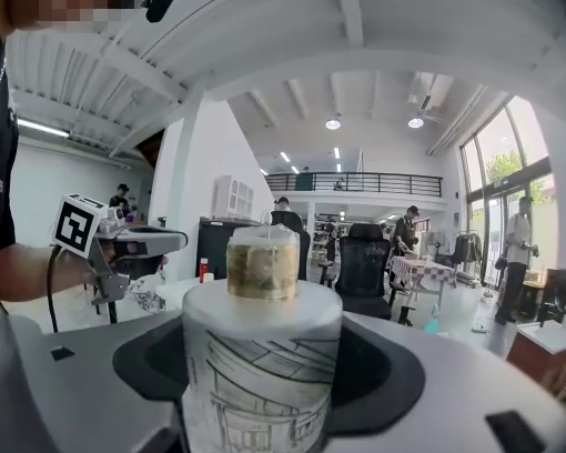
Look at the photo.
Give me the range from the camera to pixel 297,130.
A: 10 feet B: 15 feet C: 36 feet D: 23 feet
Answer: D
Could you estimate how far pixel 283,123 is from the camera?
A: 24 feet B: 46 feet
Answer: A
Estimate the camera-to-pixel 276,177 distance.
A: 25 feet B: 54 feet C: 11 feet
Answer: A
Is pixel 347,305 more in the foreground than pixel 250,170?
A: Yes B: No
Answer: A
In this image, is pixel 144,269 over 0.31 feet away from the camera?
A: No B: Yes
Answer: B
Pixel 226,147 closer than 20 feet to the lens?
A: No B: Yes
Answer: B
